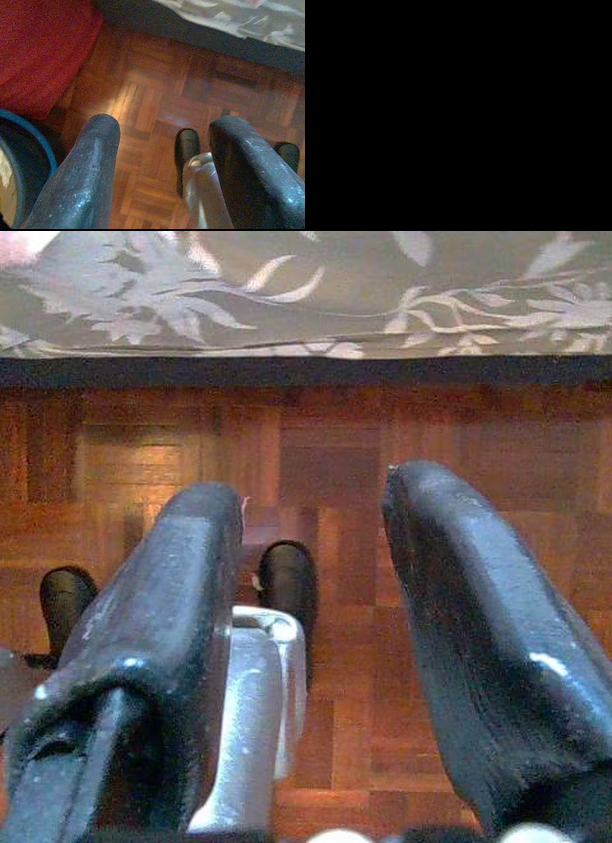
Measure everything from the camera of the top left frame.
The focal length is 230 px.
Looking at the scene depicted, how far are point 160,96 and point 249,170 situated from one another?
591mm

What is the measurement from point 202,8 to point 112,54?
1.093 feet

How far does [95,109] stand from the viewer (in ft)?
2.133

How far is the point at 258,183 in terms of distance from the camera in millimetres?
62

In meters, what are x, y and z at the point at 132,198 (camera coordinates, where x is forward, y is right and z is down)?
(0.657, -0.058, 0.244)

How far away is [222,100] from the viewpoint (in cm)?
65.5

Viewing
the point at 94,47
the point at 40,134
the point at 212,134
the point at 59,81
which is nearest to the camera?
the point at 212,134

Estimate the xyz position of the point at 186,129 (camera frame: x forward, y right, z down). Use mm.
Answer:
(646, 97, 44)

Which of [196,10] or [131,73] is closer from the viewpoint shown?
[196,10]

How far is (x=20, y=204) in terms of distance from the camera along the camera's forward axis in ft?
1.182

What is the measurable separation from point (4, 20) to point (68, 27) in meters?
0.161

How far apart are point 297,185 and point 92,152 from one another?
56mm

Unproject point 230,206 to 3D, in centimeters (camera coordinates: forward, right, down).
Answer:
(8.2, 2.8, 3.3)

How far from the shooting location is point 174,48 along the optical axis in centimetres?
65.1

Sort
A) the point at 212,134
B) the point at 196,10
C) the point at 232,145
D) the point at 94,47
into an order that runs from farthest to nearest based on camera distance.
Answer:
the point at 94,47 → the point at 196,10 → the point at 212,134 → the point at 232,145

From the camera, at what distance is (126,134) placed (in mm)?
654

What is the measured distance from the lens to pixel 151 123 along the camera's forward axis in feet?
2.152

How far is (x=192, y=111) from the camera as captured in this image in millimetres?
655

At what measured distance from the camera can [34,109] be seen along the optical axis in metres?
0.549

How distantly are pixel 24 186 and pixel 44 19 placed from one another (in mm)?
298

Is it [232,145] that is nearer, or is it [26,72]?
[232,145]

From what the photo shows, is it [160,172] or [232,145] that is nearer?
[232,145]

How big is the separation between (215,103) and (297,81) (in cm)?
24.6
